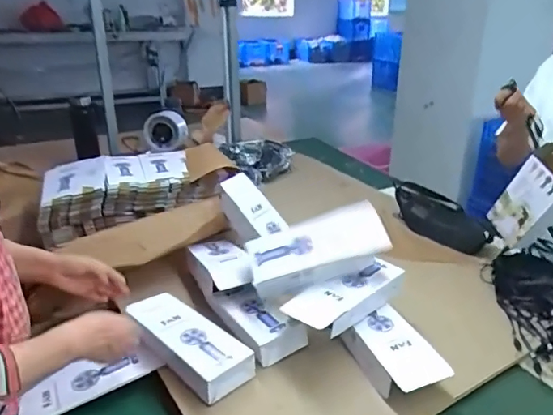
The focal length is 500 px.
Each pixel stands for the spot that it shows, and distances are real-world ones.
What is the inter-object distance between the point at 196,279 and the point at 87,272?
0.208 m

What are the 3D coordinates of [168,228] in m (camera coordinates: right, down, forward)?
(-0.249, 0.048, 1.166)

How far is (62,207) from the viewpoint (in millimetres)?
1178

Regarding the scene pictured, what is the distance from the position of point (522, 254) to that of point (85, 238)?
1.022 metres

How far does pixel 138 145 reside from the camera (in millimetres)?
2145

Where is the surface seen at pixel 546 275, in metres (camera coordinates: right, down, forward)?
(0.577, 0.145, 1.049)

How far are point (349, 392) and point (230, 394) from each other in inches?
7.63

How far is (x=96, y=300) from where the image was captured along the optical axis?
3.198ft

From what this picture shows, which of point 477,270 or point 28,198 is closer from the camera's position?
point 477,270

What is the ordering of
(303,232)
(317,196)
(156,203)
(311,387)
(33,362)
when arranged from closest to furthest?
(33,362) → (311,387) → (303,232) → (156,203) → (317,196)

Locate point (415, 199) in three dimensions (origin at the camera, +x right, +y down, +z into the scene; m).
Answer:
(0.377, -0.021, 1.340)

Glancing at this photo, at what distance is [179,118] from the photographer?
199.6 cm

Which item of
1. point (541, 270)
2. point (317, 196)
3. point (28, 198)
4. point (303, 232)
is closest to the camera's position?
point (303, 232)

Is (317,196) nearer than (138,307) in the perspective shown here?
No

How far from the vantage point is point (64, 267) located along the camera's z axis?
0.935 meters

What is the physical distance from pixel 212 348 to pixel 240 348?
51 millimetres

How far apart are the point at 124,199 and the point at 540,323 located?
3.182 ft

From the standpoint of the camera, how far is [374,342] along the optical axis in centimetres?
85.3

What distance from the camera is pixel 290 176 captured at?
1.699 meters

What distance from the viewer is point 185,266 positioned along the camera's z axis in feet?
3.475

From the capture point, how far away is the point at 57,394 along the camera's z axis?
85.3 centimetres

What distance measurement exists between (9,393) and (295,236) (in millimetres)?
503

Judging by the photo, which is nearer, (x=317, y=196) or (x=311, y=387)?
(x=311, y=387)
